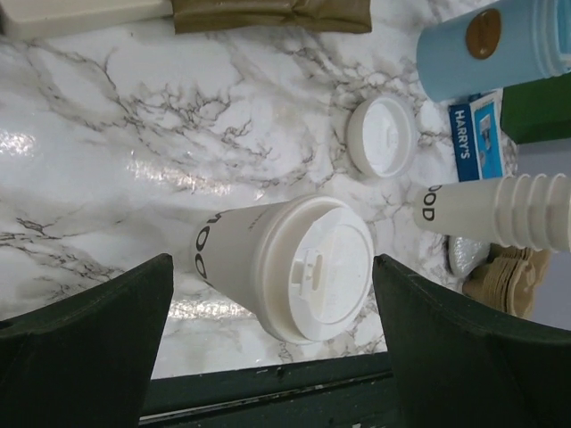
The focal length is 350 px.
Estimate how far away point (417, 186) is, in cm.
48.8
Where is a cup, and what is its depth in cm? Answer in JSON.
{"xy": [292, 260], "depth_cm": 17.6}
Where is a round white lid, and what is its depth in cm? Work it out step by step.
Pixel: (332, 267)
Opposite edges: (324, 340), (337, 208)
Size in the image = √((337 - 324)² + (340 - 208)²) = 133 px
Physical size ≈ 7.6 cm
Depth = focal length × physical size / size in the image = 350 × 7.6 / 133 = 20.0 cm
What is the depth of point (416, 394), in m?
0.10
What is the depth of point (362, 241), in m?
0.22
